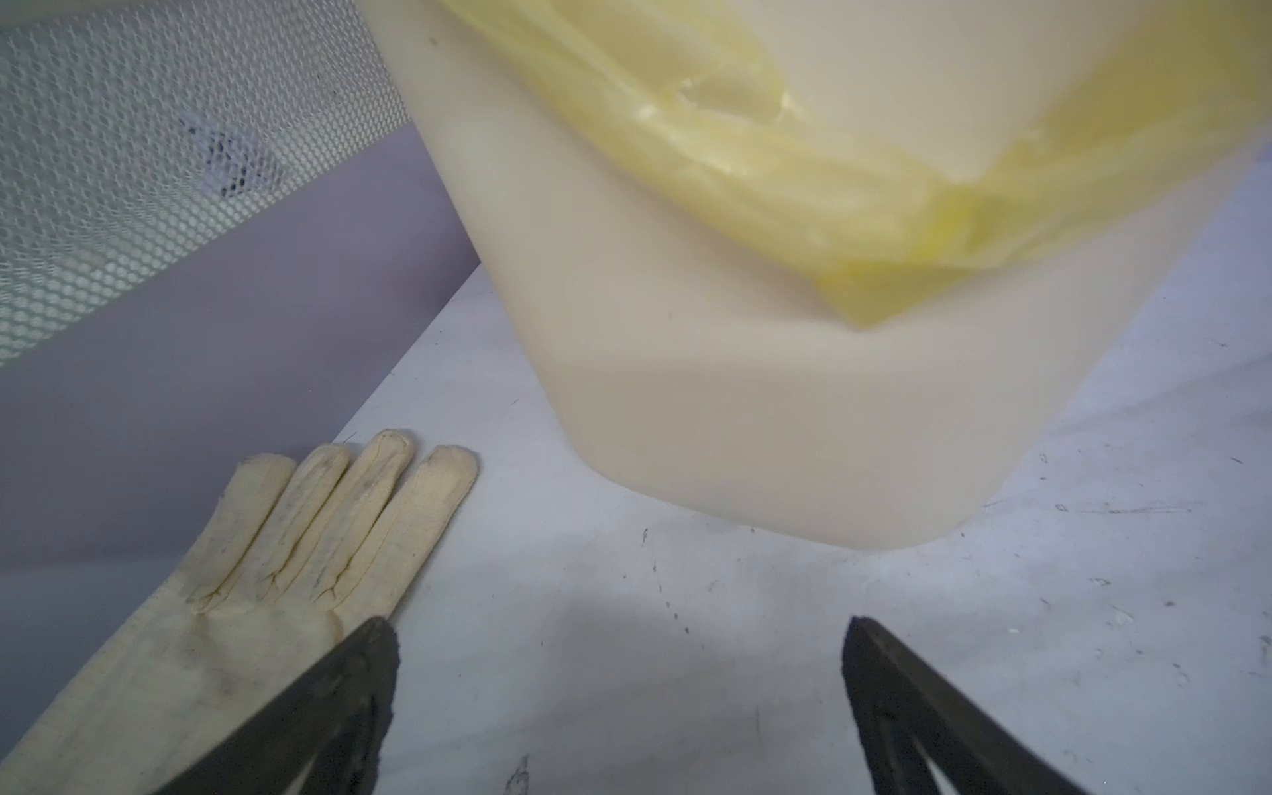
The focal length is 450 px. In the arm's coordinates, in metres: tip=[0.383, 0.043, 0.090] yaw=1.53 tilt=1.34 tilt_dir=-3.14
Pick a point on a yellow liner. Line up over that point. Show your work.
Yellow liner: pixel (886, 236)
Spot straight below the gripper: (662, 753)
Gap right in the image ≈ 0.054 m
Gap up in the image ≈ 0.027 m
Image right, in the arm's axes = (cos(yaw), sin(yaw)) = (cos(1.53), sin(1.53)) = (0.041, 0.999)
Image up, in the arm's axes = (-sin(yaw), cos(yaw)) = (-0.999, 0.041)
Move = gap right × image right + gap up × image up = 0.054 × (0.041, 0.999) + 0.027 × (-0.999, 0.041) = (-0.025, 0.055) m
Goal = tip + move = (0.383, 0.043) + (-0.025, 0.055) = (0.358, 0.098) m
Length of the move = √((-0.025)² + 0.055²) = 0.060 m
Lined up to begin with (within 0.02 m)? 0.060 ≥ 0.02, so no
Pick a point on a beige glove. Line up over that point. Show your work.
Beige glove: pixel (275, 564)
Spot straight below the gripper: (662, 753)
Gap right in the image ≈ -0.170 m
Gap up in the image ≈ 0.071 m
Image right, in the arm's axes = (cos(yaw), sin(yaw)) = (cos(1.53), sin(1.53)) = (0.041, 0.999)
Image up, in the arm's axes = (-sin(yaw), cos(yaw)) = (-0.999, 0.041)
Move = gap right × image right + gap up × image up = -0.170 × (0.041, 0.999) + 0.071 × (-0.999, 0.041) = (-0.078, -0.167) m
Goal = tip + move = (0.383, 0.043) + (-0.078, -0.167) = (0.305, -0.124) m
Length of the move = √((-0.078)² + (-0.167)²) = 0.184 m
Lined up to begin with (within 0.02 m)? 0.184 ≥ 0.02, so no
